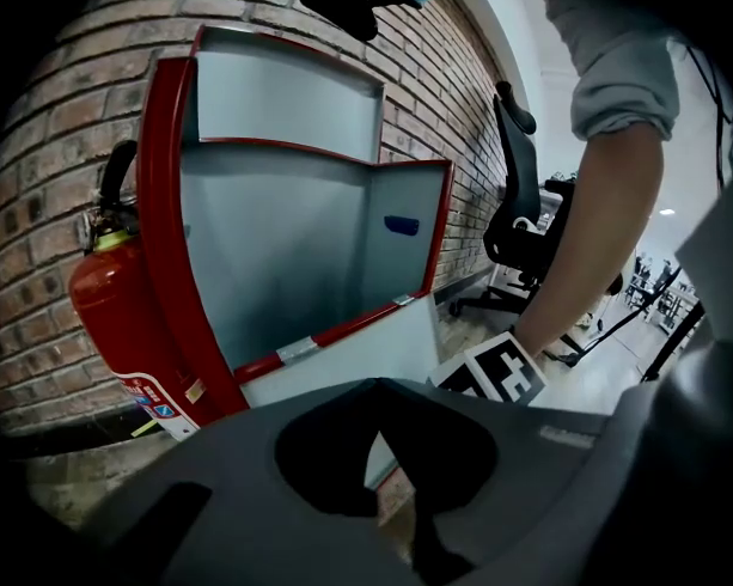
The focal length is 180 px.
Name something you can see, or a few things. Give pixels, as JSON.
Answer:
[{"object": "door", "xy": [343, 360]}, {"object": "red fire extinguisher", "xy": [111, 306]}]

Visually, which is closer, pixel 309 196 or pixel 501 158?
pixel 309 196

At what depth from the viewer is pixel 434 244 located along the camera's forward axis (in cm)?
27.6

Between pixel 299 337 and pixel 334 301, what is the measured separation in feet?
0.38

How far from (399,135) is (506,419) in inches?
21.42

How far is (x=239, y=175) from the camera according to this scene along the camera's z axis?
197mm

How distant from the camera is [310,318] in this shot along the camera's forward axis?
39.2 centimetres

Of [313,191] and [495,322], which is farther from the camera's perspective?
[495,322]

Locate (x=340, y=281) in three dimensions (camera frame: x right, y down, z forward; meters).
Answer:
(-0.060, -0.026, 0.406)

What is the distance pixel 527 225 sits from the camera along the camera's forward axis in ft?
1.86

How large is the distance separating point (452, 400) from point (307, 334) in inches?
15.20

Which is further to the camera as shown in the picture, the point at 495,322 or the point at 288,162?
the point at 495,322

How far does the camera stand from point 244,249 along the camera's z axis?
0.813ft

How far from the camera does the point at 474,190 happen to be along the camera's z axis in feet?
2.40

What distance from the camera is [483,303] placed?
29.22 inches

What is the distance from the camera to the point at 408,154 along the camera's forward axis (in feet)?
1.34

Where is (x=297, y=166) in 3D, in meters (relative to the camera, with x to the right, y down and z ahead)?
(-0.112, -0.202, 0.244)

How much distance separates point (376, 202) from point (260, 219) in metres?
0.23
